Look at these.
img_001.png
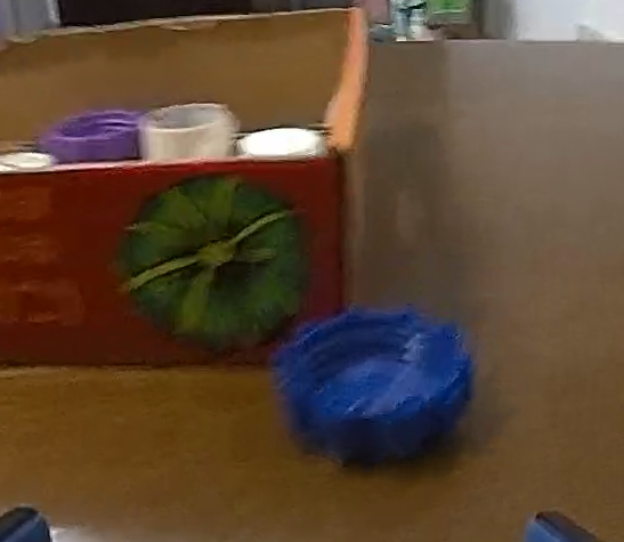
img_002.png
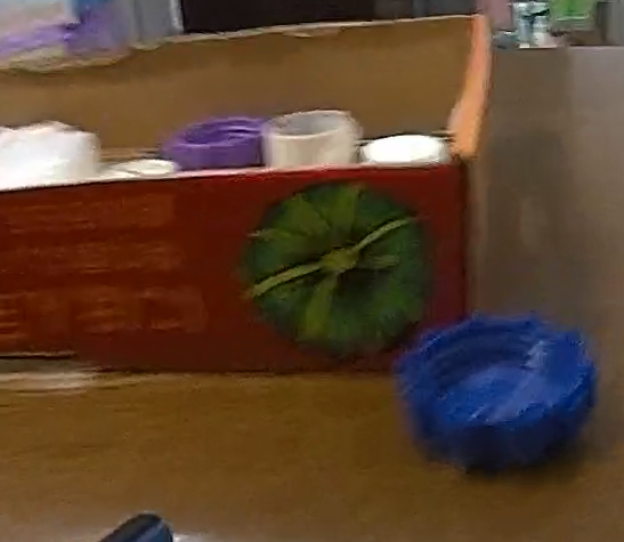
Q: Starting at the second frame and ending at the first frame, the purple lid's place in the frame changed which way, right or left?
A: left
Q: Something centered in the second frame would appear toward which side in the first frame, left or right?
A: left
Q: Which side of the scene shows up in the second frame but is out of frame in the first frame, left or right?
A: left
